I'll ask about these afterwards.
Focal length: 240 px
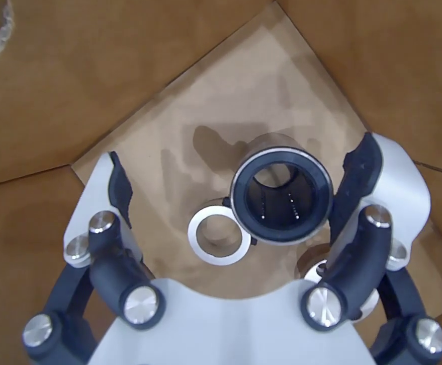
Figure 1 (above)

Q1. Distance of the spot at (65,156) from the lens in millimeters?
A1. 189 mm

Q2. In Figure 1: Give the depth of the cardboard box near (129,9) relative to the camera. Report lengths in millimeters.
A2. 81 mm

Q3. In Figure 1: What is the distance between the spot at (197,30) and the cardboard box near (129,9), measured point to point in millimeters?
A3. 53 mm

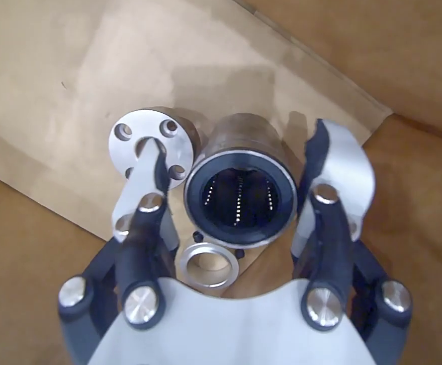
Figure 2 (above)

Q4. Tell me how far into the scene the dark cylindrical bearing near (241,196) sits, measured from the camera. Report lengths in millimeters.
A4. 117 mm

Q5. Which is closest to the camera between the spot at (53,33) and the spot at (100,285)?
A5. The spot at (100,285)

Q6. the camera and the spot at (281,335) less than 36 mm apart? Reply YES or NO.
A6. NO

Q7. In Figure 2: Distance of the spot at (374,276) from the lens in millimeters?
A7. 74 mm

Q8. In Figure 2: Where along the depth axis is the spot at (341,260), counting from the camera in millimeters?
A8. 67 mm

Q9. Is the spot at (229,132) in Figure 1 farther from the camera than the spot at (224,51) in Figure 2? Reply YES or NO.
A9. YES

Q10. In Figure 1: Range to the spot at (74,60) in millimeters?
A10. 91 mm

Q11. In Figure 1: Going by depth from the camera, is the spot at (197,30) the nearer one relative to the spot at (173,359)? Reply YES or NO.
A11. NO

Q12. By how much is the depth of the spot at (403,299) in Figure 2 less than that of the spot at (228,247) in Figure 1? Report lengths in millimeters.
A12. 138 mm

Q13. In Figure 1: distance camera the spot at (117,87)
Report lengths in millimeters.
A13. 133 mm

